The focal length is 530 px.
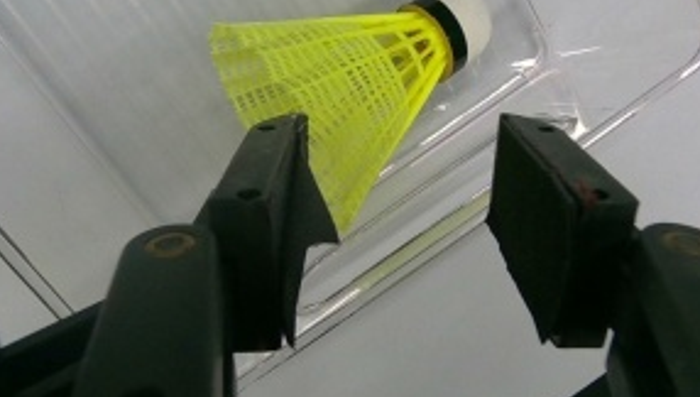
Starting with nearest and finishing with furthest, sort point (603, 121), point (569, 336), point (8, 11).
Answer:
1. point (569, 336)
2. point (8, 11)
3. point (603, 121)

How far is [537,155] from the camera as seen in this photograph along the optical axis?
90 millimetres

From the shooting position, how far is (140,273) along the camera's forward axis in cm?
7.3

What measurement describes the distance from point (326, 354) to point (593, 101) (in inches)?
5.51

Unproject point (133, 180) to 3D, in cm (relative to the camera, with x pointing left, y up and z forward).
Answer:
(7.2, 0.6, 18.0)

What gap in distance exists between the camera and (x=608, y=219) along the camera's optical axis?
0.08 metres

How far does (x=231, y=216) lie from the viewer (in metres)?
0.08

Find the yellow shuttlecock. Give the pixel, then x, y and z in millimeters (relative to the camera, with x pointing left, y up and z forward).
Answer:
(358, 74), at (-2, 33, 140)

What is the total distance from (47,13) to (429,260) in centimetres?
15.1

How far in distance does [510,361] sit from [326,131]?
0.14m

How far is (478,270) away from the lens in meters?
0.20

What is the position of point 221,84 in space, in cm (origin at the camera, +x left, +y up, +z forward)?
(4.2, 3.8, 17.7)

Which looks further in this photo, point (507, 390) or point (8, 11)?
point (507, 390)

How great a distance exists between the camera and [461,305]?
8.15 inches

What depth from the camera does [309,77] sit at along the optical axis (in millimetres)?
134

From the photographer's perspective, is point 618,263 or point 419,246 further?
point 419,246

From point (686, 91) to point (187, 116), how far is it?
0.19 m

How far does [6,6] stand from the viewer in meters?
0.16
